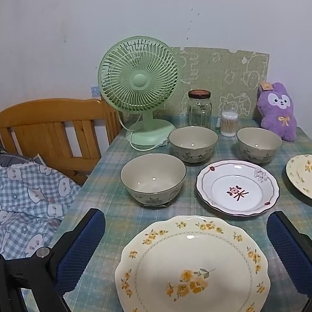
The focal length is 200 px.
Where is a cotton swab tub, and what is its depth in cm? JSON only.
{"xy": [229, 123], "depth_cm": 62.3}
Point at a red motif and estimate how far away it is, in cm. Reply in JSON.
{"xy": [237, 188], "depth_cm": 42.2}
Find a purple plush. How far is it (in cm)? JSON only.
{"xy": [278, 112], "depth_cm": 60.6}
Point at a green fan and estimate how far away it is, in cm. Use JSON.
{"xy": [140, 89], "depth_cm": 46.8}
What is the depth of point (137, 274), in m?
0.243
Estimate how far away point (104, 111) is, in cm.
71.9
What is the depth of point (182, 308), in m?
0.209
